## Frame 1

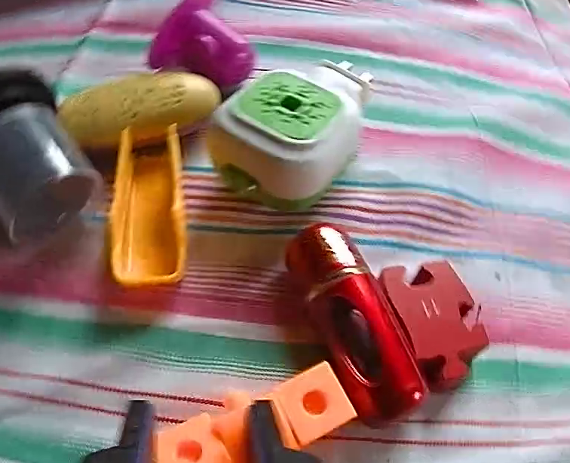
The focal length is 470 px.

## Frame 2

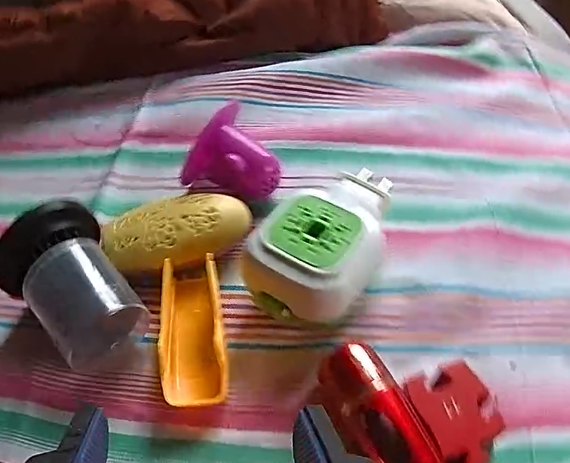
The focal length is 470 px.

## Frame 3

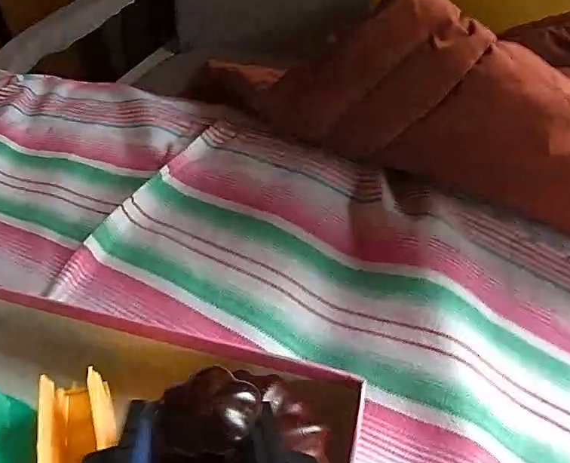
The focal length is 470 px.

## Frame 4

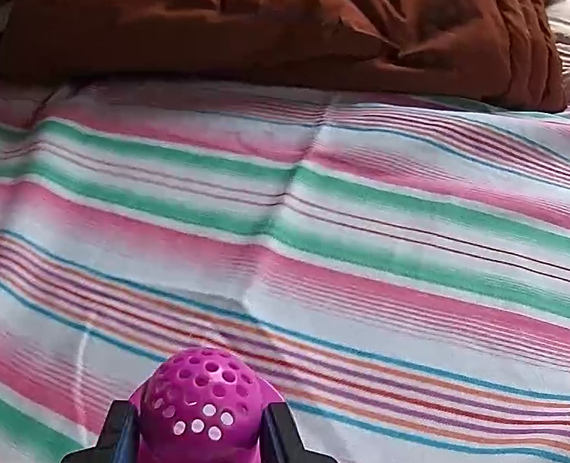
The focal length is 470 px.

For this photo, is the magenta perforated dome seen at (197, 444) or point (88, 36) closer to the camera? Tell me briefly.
Should be the magenta perforated dome seen at (197, 444).
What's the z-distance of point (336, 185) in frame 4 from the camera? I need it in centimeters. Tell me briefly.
Its depth is about 25.5 centimetres.
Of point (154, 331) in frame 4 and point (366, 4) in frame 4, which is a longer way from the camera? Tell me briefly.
point (366, 4) in frame 4
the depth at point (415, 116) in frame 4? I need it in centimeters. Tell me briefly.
Depth: 29.5 centimetres.
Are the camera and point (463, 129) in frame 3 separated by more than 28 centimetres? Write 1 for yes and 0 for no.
0
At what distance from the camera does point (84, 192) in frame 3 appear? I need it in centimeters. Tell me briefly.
Depth: 26.5 centimetres.
